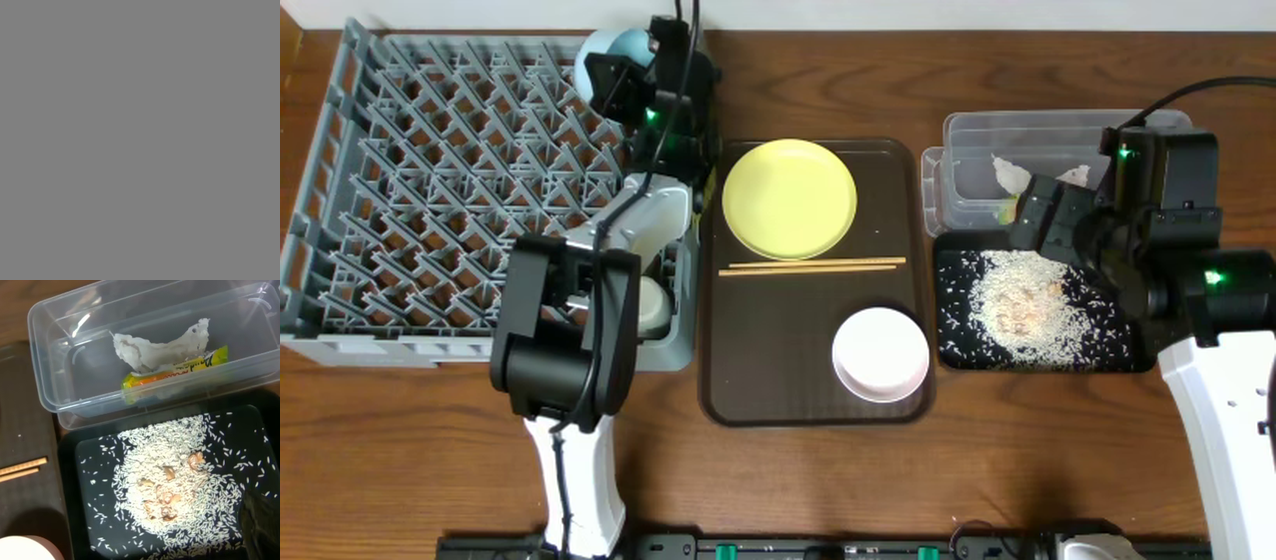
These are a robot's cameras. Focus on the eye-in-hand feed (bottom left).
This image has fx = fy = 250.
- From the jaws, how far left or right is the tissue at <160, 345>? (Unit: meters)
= right 0.064
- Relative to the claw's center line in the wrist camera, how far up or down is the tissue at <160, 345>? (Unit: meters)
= up 0.021
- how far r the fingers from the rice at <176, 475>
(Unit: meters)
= 0.242
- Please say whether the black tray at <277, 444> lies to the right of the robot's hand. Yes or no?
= yes
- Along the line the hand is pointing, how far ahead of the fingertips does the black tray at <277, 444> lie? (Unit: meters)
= 0.189
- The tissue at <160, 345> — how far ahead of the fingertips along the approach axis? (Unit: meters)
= 0.274
